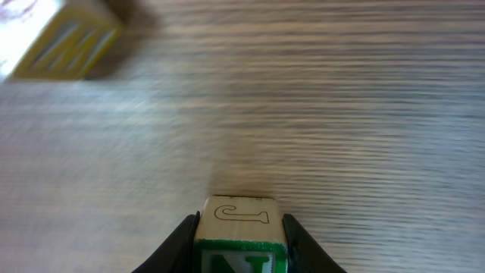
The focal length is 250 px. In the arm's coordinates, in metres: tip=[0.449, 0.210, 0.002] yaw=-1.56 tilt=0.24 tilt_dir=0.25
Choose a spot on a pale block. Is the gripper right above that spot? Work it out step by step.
Pale block: pixel (239, 241)
Going straight down, the gripper lands at: (239, 226)
Error right in the image ≈ 0.001 m
Error up in the image ≈ 0.007 m (measured parallel to the ground, though from here the point appears below the landing spot)
Image right, in the arm's axes = (cos(yaw), sin(yaw)) = (cos(-1.56), sin(-1.56)) = (0.011, -1.000)
Image up, in the arm's axes = (-sin(yaw), cos(yaw)) = (1.000, 0.011)
Move = error right × image right + error up × image up = 0.001 × (0.011, -1.000) + 0.007 × (1.000, 0.011) = (0.007, -0.001) m
New position = tip + move = (0.449, 0.210) + (0.007, -0.001) = (0.456, 0.209) m
Distance to move = √(0.007² + (-0.001)²) = 0.007 m
Lined up (within 0.02 m)? 0.007 < 0.02, so yes
